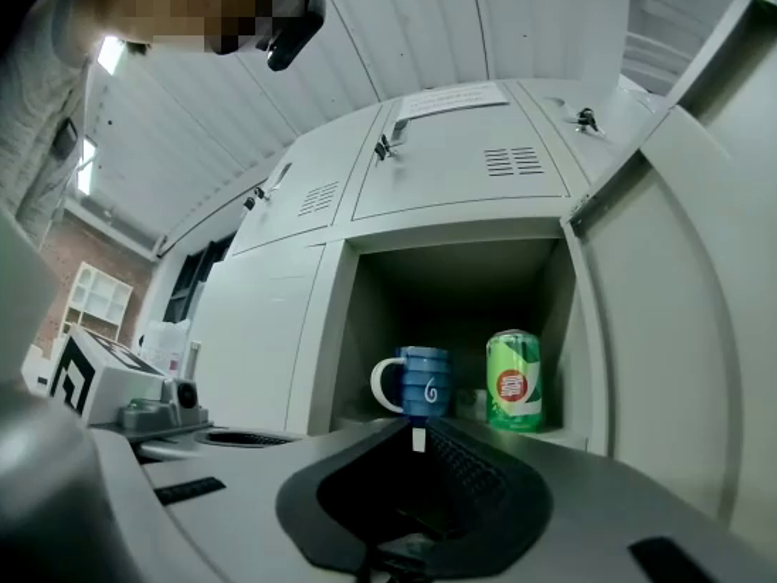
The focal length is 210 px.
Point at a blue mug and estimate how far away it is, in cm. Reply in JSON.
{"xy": [427, 368], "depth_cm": 23.4}
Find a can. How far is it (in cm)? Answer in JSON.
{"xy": [512, 352], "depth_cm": 21.9}
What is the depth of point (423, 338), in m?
0.57
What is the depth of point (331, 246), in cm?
24.8
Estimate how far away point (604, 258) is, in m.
0.14
